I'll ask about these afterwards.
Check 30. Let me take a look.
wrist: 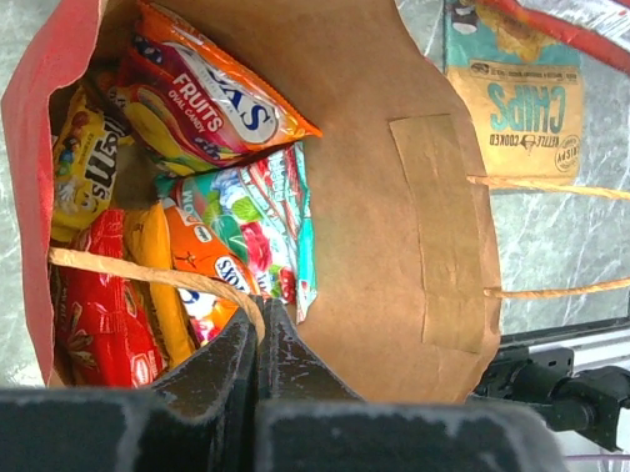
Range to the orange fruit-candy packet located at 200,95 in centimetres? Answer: 33.7 centimetres
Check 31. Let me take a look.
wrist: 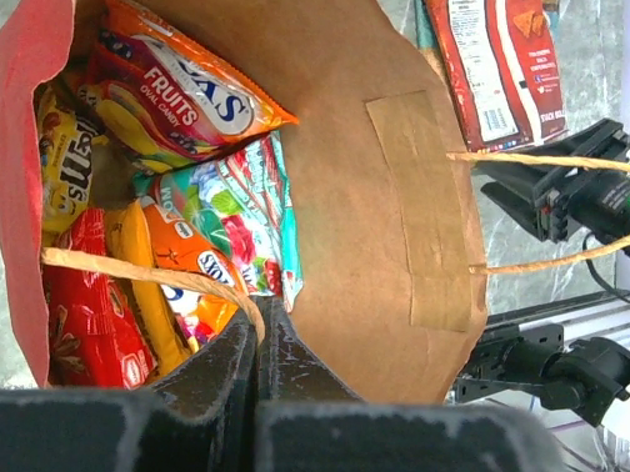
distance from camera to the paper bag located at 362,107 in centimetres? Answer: 29.5 centimetres
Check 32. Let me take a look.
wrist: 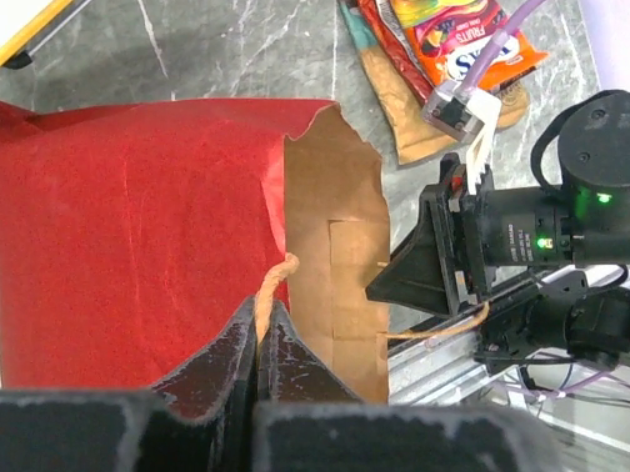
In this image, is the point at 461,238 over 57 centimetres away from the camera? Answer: no
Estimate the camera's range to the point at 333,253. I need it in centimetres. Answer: 36.8 centimetres
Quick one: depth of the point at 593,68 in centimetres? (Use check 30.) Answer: 66.8 centimetres
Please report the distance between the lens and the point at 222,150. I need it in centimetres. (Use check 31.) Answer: 36.5 centimetres
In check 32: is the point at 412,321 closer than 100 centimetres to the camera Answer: yes
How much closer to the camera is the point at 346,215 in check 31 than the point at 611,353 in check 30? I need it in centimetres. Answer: 39.4 centimetres
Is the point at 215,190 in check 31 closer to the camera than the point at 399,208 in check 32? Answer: yes
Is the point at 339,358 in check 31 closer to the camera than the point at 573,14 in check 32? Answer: yes
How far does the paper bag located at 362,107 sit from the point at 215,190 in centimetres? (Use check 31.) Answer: 12.7 centimetres
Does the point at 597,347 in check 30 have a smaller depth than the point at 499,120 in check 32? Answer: no
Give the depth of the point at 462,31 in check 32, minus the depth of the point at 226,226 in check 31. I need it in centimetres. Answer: 17.8 centimetres
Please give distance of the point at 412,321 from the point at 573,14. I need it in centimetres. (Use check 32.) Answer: 50.0 centimetres
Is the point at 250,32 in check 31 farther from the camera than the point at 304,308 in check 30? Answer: no
